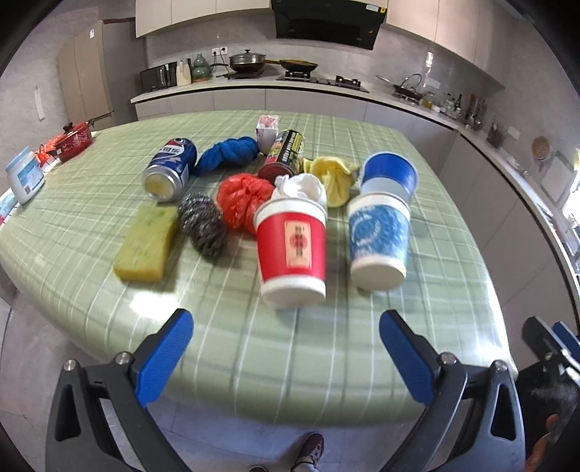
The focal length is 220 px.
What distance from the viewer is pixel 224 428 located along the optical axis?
691 mm

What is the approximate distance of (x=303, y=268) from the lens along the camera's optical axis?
15.8 cm

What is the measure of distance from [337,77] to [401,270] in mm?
1924

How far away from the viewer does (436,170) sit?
1.557m

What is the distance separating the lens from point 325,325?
181 mm

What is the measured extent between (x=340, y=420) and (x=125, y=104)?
8.122ft

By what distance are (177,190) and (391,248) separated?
0.855ft

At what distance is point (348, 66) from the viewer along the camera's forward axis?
1.456m

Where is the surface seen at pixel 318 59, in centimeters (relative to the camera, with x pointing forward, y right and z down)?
(144.9, 31.7, -169.3)

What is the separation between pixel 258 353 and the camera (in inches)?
6.40

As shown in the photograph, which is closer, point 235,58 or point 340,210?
point 340,210

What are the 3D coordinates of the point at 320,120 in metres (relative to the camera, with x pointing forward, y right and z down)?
(0.517, 0.099, -0.336)

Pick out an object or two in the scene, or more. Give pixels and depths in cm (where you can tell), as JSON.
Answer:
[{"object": "shoe", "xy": [312, 448]}, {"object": "green checked table", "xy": [453, 232], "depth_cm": 26.8}]

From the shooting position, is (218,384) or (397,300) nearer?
(218,384)

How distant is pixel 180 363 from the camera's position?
0.151 meters

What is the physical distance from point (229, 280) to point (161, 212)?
0.404 ft

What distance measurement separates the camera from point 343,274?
0.709 feet

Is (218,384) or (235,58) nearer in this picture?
(218,384)
